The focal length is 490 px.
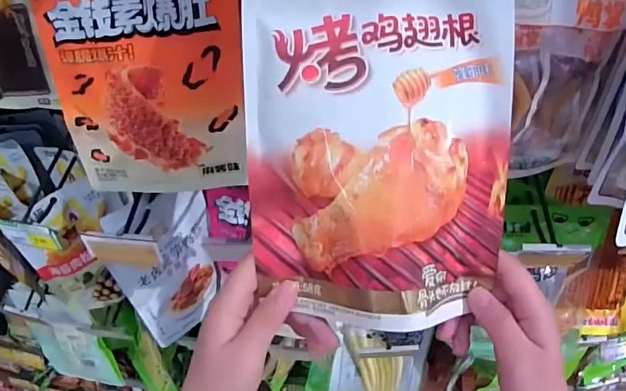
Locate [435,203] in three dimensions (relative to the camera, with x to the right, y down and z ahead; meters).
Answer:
(0.071, 0.005, 0.277)

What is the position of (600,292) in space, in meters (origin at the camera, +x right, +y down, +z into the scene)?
(0.431, 0.157, 0.636)

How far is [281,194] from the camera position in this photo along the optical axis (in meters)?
0.29

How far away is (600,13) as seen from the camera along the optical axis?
1.138 ft

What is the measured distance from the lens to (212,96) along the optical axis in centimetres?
40.1

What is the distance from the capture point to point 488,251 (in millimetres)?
292

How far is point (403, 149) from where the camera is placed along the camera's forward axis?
10.66 inches

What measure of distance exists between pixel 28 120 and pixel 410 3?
2.080ft

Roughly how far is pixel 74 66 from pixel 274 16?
0.19m

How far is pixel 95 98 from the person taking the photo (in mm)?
381

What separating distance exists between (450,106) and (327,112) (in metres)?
0.07

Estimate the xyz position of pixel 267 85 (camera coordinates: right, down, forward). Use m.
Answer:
(-0.027, -0.065, 0.282)

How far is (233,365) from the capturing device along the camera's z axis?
287 mm

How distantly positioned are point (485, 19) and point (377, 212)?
0.14 m

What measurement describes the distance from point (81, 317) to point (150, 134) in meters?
0.51

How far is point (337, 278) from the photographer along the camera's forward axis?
0.958 feet

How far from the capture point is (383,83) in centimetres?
27.0
